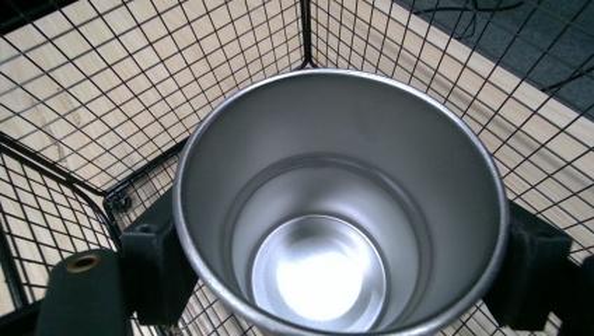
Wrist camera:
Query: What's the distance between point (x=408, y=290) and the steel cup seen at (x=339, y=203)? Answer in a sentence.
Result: Point (x=408, y=290) and the steel cup seen at (x=339, y=203) sit about 4 cm from each other.
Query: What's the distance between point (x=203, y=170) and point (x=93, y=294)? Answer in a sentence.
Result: Point (x=203, y=170) and point (x=93, y=294) sit about 4 cm from each other.
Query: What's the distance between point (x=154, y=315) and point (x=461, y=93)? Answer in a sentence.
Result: Point (x=154, y=315) and point (x=461, y=93) sit about 27 cm from each other.
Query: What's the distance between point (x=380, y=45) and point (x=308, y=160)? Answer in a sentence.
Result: Point (x=380, y=45) and point (x=308, y=160) sit about 23 cm from each other.
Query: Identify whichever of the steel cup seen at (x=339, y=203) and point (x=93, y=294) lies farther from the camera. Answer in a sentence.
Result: Between the steel cup seen at (x=339, y=203) and point (x=93, y=294), the more distant from the lens is the steel cup seen at (x=339, y=203).
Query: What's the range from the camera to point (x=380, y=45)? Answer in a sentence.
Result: In this image, the depth of point (x=380, y=45) is roughly 29 cm.
